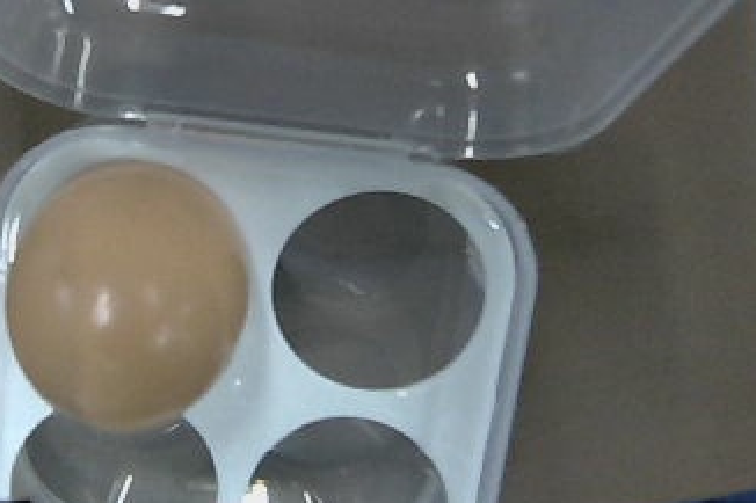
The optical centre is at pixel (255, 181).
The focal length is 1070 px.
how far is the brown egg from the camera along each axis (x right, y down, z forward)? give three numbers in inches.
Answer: (-0.8, 0.8, 6.7)
